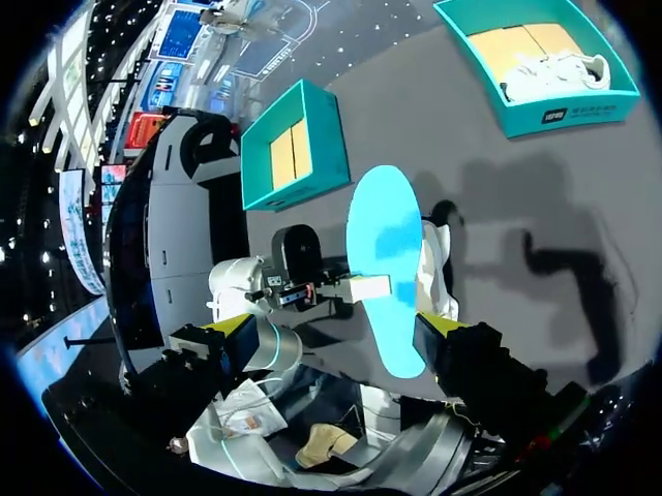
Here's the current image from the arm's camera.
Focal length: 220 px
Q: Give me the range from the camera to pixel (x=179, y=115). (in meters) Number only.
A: 1.996
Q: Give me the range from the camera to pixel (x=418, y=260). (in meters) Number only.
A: 0.203
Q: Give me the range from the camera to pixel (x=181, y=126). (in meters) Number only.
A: 2.033
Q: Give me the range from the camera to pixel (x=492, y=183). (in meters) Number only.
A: 0.340
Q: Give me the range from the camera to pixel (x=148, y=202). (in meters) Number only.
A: 1.737
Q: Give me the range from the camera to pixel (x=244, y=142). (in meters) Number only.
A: 0.727
